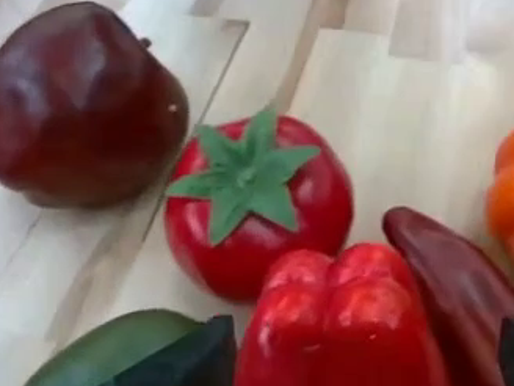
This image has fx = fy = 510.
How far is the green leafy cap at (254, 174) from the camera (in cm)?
16.5
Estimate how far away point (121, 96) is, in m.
0.195
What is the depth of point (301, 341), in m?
0.121
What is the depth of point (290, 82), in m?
0.281
